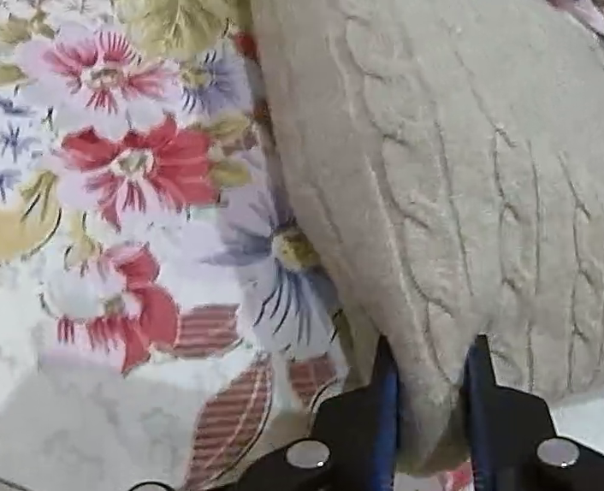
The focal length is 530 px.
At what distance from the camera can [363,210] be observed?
0.376 feet

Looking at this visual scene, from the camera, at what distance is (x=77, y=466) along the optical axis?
0.090 meters

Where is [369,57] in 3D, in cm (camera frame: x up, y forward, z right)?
(4.6, 12.2, 1.5)

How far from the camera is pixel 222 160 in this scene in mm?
150

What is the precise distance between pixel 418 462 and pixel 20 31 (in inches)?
5.88

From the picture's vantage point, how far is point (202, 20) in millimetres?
169

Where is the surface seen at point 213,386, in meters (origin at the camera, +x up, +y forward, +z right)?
(-0.031, 0.115, -0.021)

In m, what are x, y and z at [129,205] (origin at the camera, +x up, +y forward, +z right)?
(0.009, 0.127, -0.044)

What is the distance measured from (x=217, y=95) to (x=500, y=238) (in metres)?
0.096

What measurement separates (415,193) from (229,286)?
5.2 cm

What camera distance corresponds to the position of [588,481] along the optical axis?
6.3 cm

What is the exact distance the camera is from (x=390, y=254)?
0.110m

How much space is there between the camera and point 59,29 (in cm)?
13.3

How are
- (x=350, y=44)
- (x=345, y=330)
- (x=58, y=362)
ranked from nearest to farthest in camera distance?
(x=58, y=362)
(x=350, y=44)
(x=345, y=330)

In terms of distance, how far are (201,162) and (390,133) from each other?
0.187ft

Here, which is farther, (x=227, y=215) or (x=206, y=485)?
(x=227, y=215)

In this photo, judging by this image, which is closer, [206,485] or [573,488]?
[573,488]

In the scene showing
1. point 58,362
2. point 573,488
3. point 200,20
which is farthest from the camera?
point 200,20

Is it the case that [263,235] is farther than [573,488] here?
Yes

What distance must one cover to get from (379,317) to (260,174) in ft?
0.207

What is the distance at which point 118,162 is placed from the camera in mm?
131

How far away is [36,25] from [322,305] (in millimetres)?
116

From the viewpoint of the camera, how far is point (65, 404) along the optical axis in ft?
0.311
